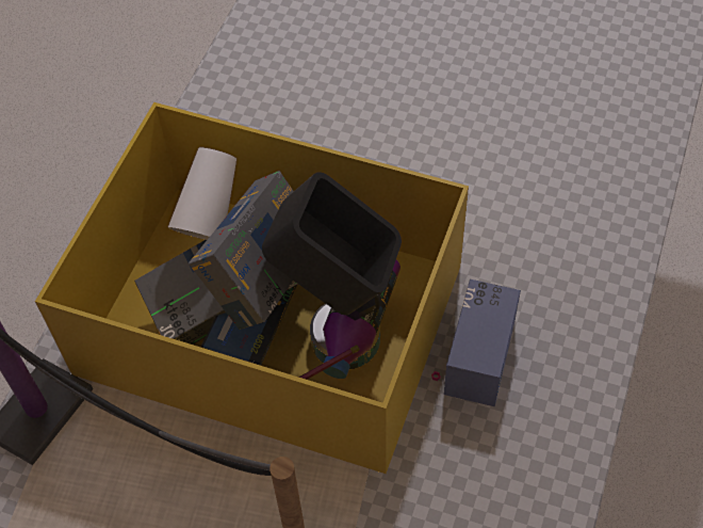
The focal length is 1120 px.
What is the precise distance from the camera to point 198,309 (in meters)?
1.307

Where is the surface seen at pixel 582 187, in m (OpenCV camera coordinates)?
(0.312, -0.104, 1.498)

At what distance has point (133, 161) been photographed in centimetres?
135.1

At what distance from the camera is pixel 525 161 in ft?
5.001

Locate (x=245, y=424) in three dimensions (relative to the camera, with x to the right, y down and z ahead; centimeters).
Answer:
(-12.3, 18.5, 130.0)

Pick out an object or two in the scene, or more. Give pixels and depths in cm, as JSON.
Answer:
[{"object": "bin", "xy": [339, 236], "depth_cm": 128.4}, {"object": "box", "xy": [243, 257], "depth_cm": 121.7}, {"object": "pencil", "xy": [330, 363], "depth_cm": 126.3}]

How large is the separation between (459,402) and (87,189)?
1.365m

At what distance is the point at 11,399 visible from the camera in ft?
4.358

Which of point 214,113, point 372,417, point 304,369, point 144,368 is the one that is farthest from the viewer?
point 214,113

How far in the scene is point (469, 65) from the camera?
162.5 centimetres

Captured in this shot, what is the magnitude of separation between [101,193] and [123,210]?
6.7 centimetres

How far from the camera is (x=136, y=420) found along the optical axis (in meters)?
1.140

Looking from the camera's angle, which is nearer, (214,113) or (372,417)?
(372,417)

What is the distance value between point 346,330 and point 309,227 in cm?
12.4

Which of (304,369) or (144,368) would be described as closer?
(144,368)

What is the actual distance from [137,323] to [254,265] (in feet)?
0.791

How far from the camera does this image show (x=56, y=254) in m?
2.359

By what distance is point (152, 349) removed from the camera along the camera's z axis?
121.6 cm
